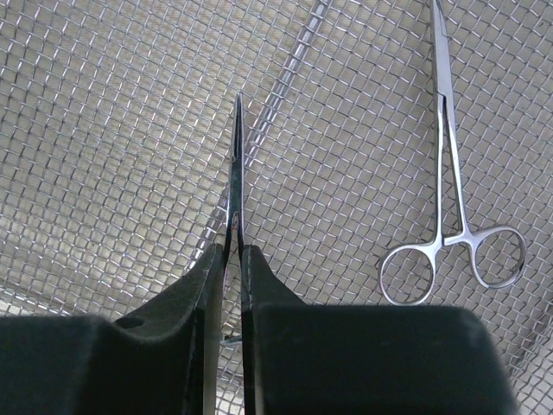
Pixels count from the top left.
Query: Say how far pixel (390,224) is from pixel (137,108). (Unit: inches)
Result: 4 inches
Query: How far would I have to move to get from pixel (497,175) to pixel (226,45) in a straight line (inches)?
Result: 5 inches
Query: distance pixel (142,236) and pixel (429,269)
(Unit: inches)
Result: 5 inches
